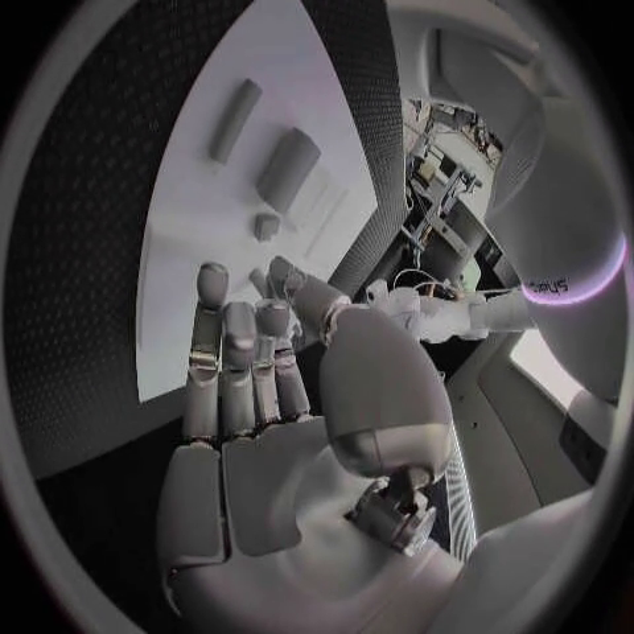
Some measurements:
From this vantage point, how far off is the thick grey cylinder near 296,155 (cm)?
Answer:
12.0 centimeters from the camera.
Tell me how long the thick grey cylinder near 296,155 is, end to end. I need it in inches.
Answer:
Around 2.1 inches long.
